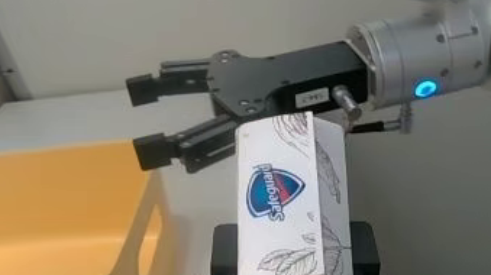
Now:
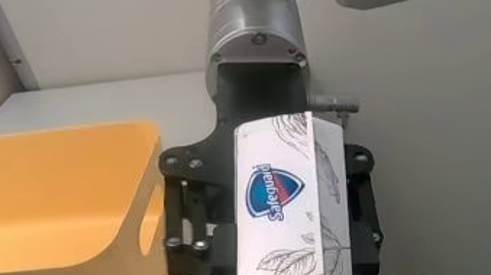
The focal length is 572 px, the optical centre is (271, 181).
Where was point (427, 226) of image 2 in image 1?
[426, 235]
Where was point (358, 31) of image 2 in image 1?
hidden
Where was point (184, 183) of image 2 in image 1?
moved
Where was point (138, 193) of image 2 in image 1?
[137, 215]
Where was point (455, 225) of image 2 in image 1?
[454, 233]
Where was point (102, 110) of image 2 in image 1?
[97, 122]
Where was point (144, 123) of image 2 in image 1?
hidden
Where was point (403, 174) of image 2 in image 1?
[402, 183]
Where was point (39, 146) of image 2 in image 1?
[35, 167]
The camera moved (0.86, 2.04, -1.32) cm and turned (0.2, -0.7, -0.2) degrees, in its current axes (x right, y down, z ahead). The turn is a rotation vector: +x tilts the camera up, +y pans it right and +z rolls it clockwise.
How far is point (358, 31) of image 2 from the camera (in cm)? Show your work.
Match in image 1: hidden, so can't triangulate
Depth by eye ≈ 83.5 cm
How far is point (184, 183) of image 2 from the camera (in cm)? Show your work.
Match in image 1: it moved, so can't triangulate
Depth by eye ≈ 22.1 cm
